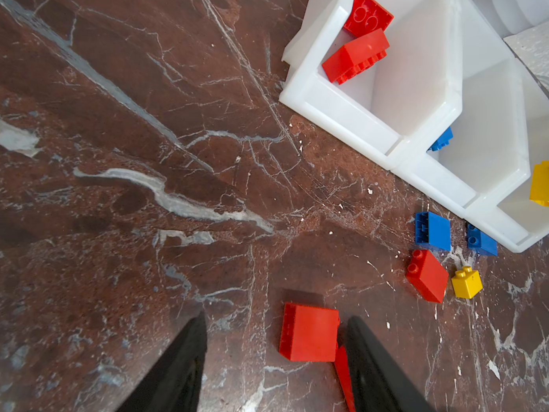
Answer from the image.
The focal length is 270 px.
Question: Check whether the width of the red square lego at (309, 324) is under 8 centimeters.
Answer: yes

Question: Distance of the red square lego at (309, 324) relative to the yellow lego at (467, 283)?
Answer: roughly 21.3 centimeters

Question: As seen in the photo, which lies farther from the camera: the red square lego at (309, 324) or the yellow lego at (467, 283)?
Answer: That would be the yellow lego.

